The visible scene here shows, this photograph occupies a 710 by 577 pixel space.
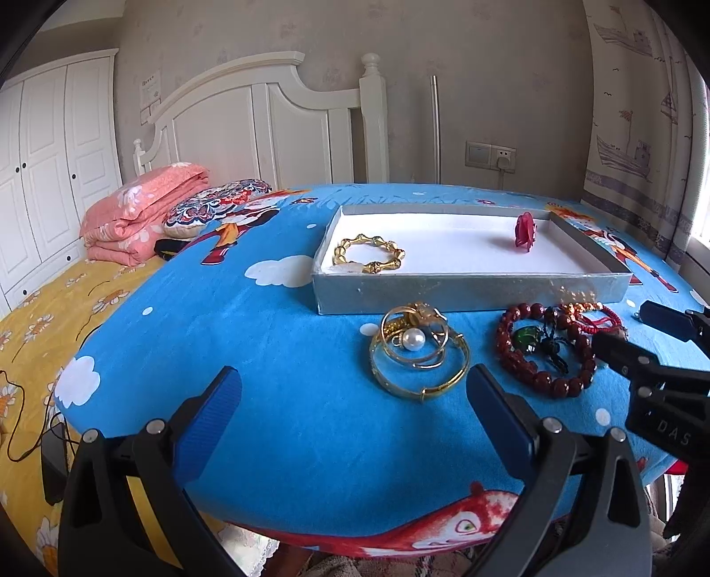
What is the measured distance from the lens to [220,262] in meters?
0.290

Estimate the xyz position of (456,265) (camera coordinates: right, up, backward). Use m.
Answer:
(0.095, 0.025, -0.241)

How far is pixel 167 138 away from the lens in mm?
1039

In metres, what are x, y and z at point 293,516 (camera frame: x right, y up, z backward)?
(-0.025, -0.093, -0.083)

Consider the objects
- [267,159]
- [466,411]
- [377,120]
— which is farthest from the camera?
[267,159]

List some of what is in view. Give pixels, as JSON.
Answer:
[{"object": "gold bangles", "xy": [420, 355]}]

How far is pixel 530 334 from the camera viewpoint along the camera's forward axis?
15.2 cm

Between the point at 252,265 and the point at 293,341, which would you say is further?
the point at 252,265

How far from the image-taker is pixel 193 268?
283mm

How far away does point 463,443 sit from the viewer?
4.17 inches

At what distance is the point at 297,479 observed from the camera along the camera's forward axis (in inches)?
3.86

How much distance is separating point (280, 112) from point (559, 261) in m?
1.011

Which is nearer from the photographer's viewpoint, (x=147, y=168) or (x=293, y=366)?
(x=293, y=366)

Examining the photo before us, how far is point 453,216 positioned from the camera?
12.30 inches

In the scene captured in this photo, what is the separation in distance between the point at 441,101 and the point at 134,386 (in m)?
0.992

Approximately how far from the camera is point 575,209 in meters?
0.448

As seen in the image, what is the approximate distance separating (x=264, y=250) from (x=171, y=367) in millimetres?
181

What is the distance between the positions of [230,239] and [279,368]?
10.29 inches
